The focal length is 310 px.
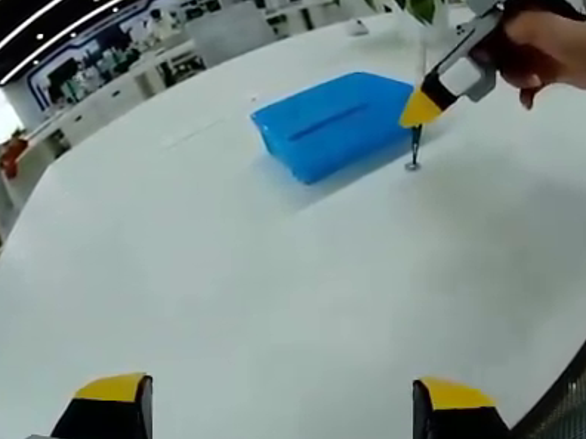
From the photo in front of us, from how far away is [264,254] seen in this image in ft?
0.848

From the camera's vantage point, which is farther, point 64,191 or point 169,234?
point 64,191

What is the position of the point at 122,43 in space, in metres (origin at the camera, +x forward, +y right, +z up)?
(3.810, -2.665, 2.808)

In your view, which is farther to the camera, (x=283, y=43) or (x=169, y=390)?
(x=283, y=43)

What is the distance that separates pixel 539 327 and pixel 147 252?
0.356 meters

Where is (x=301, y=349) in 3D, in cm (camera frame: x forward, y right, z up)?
(18.8, 0.6, -8.3)

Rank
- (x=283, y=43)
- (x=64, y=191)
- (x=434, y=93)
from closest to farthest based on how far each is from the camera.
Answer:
1. (x=434, y=93)
2. (x=64, y=191)
3. (x=283, y=43)

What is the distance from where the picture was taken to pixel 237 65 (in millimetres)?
866

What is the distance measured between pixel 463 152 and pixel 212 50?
62.27 inches

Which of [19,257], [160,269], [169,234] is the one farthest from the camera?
[19,257]

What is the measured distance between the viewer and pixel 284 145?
0.292 m

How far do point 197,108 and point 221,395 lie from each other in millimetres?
609

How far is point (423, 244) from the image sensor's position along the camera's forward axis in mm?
220

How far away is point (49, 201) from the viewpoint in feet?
1.860

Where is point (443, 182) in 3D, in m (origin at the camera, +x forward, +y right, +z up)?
(0.262, 0.138, 0.034)

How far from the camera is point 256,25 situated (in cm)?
151.5

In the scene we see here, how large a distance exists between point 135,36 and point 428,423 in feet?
17.670

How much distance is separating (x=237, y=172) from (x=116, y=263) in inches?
7.15

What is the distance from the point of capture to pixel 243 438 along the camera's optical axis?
151mm

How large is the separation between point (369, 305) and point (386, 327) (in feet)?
0.069

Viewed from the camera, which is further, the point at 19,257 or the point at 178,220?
the point at 19,257

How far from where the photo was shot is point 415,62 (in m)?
0.515

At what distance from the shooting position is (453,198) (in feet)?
0.800
